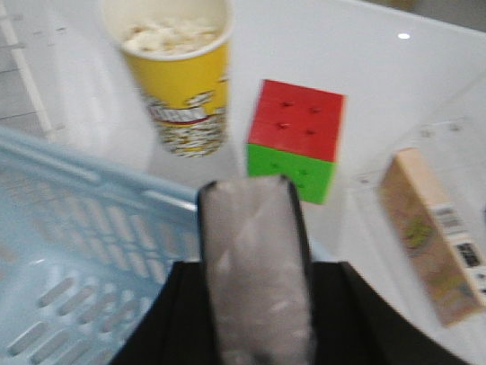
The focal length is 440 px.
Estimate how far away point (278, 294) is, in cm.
9.2
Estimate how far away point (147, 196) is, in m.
0.288
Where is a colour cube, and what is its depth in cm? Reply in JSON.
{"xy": [295, 132], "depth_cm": 43.4}
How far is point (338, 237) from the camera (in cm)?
47.8
